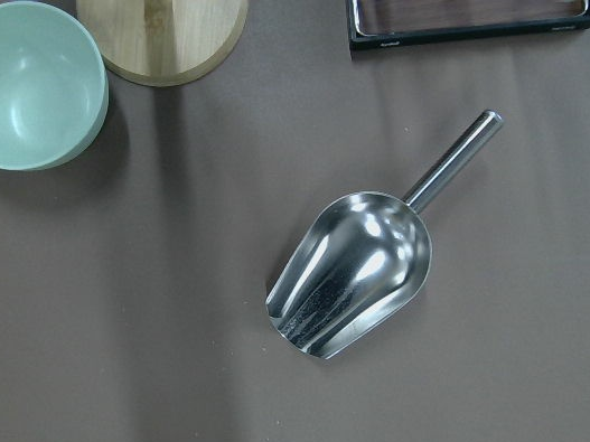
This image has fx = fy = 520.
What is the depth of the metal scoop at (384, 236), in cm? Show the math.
Physical span ≈ 23.5 cm
Edge pixels: (284, 337), (502, 119)
Apparent span = √((502 - 284)² + (337 - 119)²) = 308 px
Distance = focal length · physical span / apparent span = 520 · 23.5 / 308 = 39.7 cm
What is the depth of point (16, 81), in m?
0.44
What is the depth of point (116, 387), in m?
0.44
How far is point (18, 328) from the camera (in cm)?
44.3
